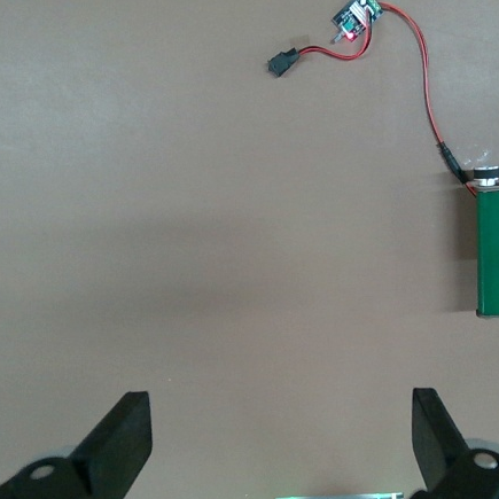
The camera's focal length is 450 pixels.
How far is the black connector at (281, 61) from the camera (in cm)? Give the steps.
Real span ≈ 3.9 cm
Edge pixels: (271, 71), (295, 48)
Span in the image = √((295 − 271)² + (71 − 48)²) = 33 px
Distance = focal length × real span / span in the image = 450 × 3.9 / 33 = 53.2 cm
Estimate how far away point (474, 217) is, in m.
0.572
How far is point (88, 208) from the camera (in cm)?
58.3
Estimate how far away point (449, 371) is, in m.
0.621
